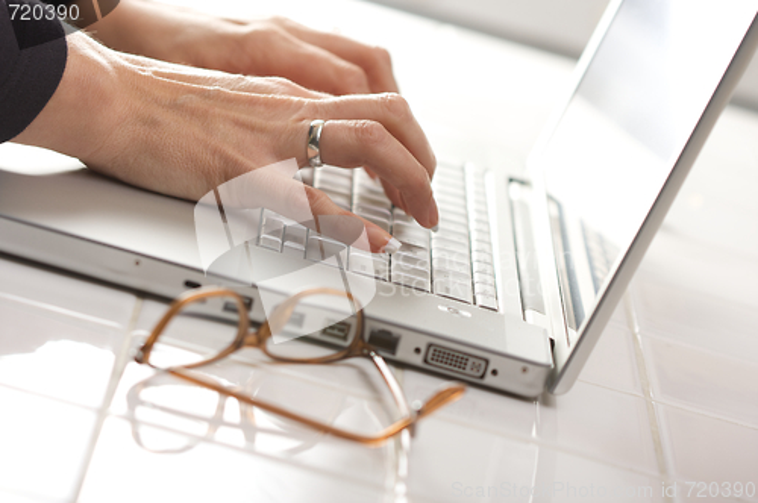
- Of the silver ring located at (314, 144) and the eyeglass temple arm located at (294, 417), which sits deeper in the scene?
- The silver ring lies farther out.
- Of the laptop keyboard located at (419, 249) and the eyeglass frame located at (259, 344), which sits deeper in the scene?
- The laptop keyboard lies farther out.
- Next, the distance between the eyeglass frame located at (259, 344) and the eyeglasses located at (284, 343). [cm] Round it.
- About 2 cm.
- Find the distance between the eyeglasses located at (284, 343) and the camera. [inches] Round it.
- Maybe 15 in.
